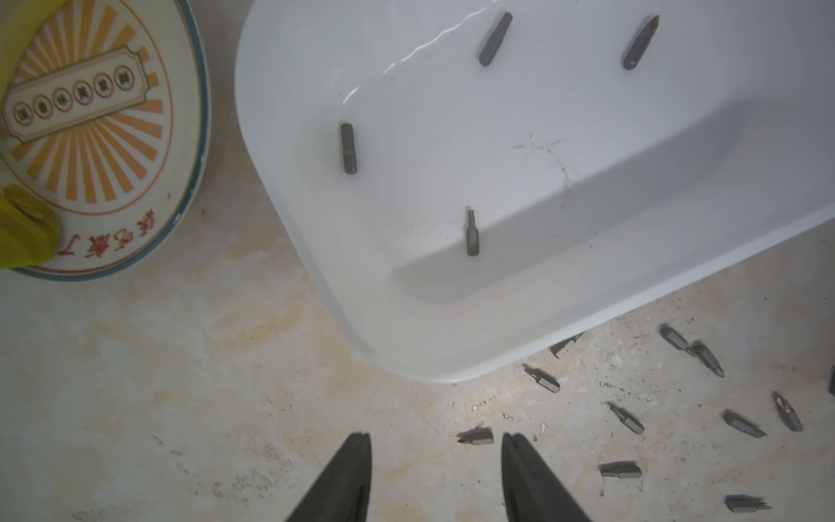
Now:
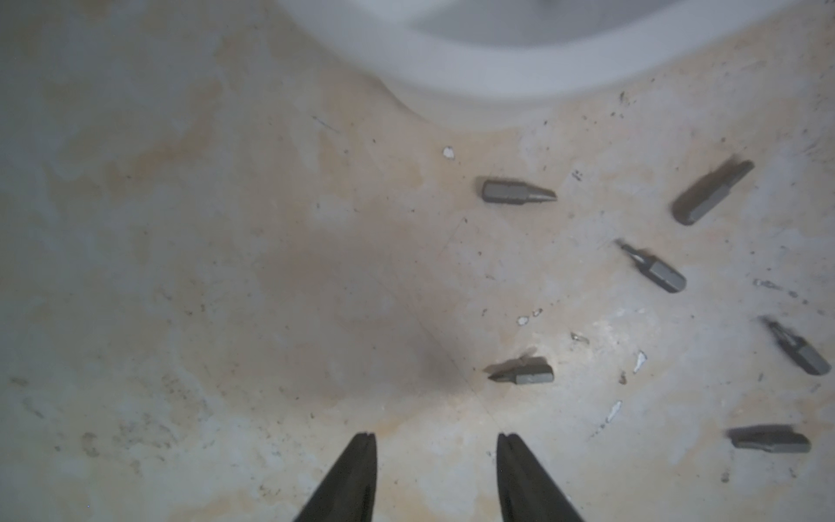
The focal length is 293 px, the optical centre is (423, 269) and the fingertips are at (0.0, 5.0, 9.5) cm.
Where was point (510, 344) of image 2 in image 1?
[469, 421]
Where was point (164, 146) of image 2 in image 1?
[271, 322]
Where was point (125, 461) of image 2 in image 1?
[239, 499]
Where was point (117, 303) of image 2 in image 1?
[239, 405]
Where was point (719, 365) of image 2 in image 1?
[588, 429]
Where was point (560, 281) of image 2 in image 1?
[494, 386]
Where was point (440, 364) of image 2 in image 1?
[429, 434]
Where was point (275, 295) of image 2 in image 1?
[333, 398]
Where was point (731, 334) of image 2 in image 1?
[592, 411]
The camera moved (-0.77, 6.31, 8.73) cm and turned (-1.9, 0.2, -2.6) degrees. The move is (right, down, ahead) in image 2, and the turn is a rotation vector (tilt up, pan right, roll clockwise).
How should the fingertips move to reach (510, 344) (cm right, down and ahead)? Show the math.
In image 1: (469, 421)
Lens distortion: small, but non-square pixels can throw off triangulation
Estimated depth ≈ 11.3 cm
Right of the camera ≈ 3.3 cm
Down from the camera ≈ 2.7 cm
Offset = (right, down, depth) - fingertips = (3.3, 2.7, 11.3) - (0.0, 5.0, 9.5) = (3.3, -2.3, 1.8) cm
Would the fingertips close on that exact spot? no
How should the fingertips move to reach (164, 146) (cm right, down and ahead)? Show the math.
In image 1: (271, 322)
Lens distortion: small, but non-square pixels can throw off triangulation
Estimated depth ≈ 10.6 cm
Right of the camera ≈ -9.4 cm
Down from the camera ≈ -4.2 cm
Offset = (right, down, depth) - fingertips = (-9.4, -4.2, 10.6) - (0.0, 5.0, 9.5) = (-9.4, -9.2, 1.1) cm
Would the fingertips close on that exact spot? no
